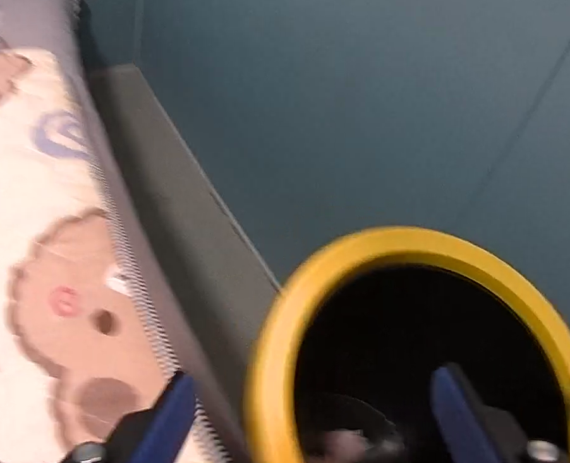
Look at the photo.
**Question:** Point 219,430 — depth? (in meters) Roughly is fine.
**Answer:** 0.20 m

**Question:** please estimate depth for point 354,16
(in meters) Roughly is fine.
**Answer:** 0.49 m

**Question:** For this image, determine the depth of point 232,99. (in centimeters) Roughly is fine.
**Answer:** 86 cm

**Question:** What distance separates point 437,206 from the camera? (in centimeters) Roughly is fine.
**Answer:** 46 cm

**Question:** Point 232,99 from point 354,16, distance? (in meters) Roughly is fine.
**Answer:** 0.43 m

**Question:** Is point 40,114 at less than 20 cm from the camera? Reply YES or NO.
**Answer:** NO

